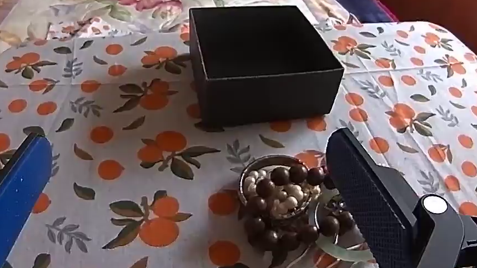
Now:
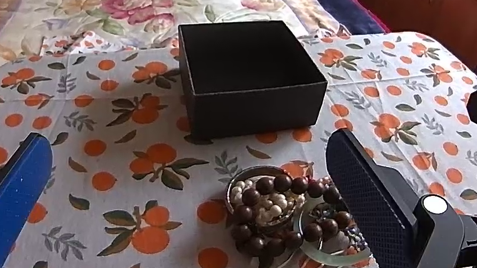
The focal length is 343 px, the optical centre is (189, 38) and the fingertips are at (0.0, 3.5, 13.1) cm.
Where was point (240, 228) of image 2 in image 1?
[253, 221]
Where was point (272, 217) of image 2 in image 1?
[287, 209]
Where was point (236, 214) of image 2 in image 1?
[250, 205]
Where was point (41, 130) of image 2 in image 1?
[46, 116]
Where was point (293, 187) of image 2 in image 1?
[309, 178]
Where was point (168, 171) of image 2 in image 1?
[178, 160]
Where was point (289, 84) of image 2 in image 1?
[304, 70]
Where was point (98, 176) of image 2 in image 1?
[105, 164]
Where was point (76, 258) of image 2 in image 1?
[80, 250]
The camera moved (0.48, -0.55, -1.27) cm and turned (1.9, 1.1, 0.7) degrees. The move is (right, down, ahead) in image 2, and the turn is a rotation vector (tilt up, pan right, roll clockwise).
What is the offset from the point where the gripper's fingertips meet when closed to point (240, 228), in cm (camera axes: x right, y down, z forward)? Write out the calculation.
Same point in image 1: (253, 221)
Lens distortion: too large to triangulate
Depth by eye ~ 21.4 cm
Right of the camera ~ 3.6 cm
Down from the camera ~ 13.5 cm
Offset = (right, down, depth) - fingertips = (3.6, 13.5, 21.4) - (0.0, 3.5, 13.1) = (3.6, 10.0, 8.3) cm
Between the fingers? no
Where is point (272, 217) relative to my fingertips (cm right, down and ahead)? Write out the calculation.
Same point in image 1: (287, 209)
Lens distortion: too large to triangulate
Depth by eye ~ 21.0 cm
Right of the camera ~ 5.8 cm
Down from the camera ~ 12.5 cm
Offset = (right, down, depth) - fingertips = (5.8, 12.5, 21.0) - (0.0, 3.5, 13.1) = (5.8, 9.0, 7.9) cm
Between the fingers? no
